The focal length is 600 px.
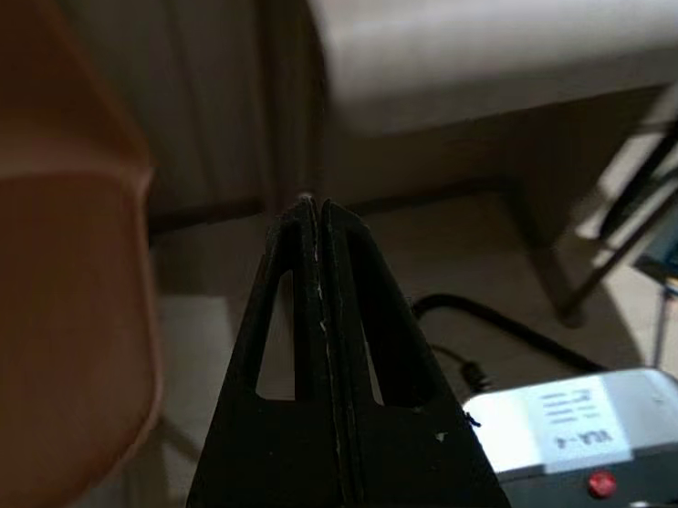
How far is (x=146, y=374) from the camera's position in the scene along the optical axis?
52.9 centimetres

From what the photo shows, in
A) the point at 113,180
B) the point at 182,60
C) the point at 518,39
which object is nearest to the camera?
the point at 518,39

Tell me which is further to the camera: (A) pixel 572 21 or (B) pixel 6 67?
(B) pixel 6 67

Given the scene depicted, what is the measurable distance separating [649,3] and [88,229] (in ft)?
1.671

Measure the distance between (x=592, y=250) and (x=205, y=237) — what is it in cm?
71.2

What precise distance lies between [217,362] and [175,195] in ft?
1.005

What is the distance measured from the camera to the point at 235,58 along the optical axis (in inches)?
30.87

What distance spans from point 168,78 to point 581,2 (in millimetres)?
576

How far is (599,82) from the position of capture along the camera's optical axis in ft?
1.292

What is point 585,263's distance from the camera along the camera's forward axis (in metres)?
1.127

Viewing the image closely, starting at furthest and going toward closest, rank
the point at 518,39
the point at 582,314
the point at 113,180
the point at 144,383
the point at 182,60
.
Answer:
1. the point at 582,314
2. the point at 182,60
3. the point at 113,180
4. the point at 144,383
5. the point at 518,39

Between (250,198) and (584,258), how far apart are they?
615 mm

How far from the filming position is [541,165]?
1.090m

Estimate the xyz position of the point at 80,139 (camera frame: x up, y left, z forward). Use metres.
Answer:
(0.125, 0.282, 0.618)

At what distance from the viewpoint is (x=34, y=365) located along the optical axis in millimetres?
531

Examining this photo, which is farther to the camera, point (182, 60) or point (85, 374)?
point (182, 60)

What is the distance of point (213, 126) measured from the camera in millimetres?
895

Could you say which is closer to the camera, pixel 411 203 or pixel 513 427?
pixel 513 427

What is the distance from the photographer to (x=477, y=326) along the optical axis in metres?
1.069

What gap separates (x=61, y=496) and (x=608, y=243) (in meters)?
0.997

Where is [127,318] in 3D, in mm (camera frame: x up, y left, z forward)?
(-62, 203, 552)

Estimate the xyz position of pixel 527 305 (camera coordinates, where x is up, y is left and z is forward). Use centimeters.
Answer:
(-8.8, -32.5, 108.9)

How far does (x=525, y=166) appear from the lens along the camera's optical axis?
1.134 metres
